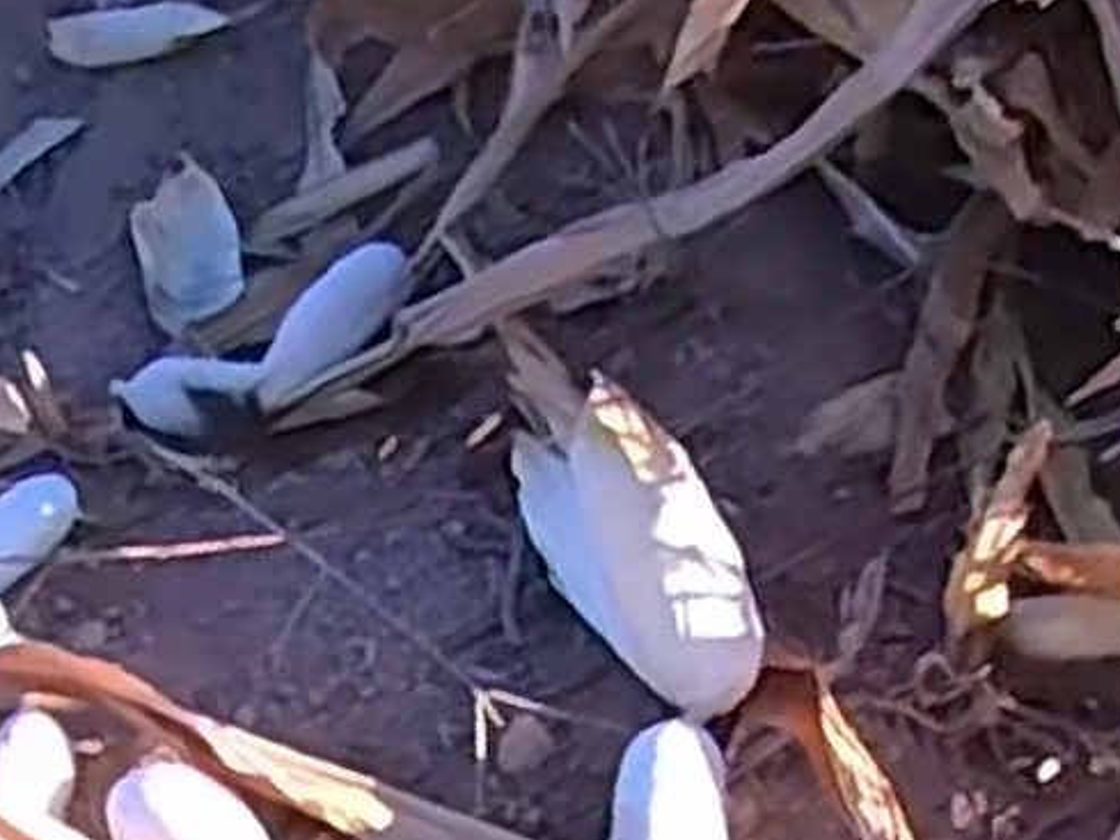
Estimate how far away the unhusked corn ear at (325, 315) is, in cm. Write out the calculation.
Edges: (256, 395), (406, 254)
Real span ≈ 14.7 cm
Apparent span = sqrt((406 - 256)^2 + (395 - 254)^2) = 206 px
Focal length ≈ 1830 px
Depth = focal length * real span / apparent span = 1830 * 14.7 / 206 = 130.6 cm
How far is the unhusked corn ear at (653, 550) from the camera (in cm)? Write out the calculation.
Edges: (549, 417), (734, 710)
Real span ≈ 19.0 cm
Apparent span = sqrt((734 - 549)^2 + (710 - 417)^2) = 347 px
Depth = focal length * real span / apparent span = 1830 * 19.0 / 347 = 100.2 cm
